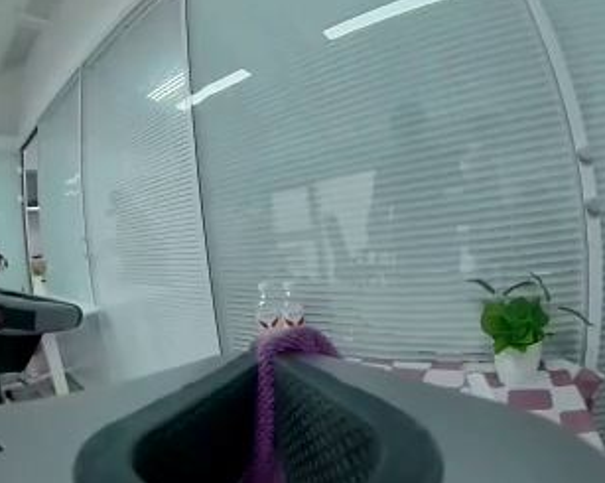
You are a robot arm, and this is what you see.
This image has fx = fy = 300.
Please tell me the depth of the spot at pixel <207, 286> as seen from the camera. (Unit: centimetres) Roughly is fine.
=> Roughly 104 cm.
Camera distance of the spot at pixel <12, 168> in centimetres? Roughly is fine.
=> It's roughly 226 cm from the lens.
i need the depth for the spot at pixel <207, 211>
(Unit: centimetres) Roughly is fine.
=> Its depth is about 102 cm.
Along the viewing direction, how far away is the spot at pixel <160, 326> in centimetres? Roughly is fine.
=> 122 cm.
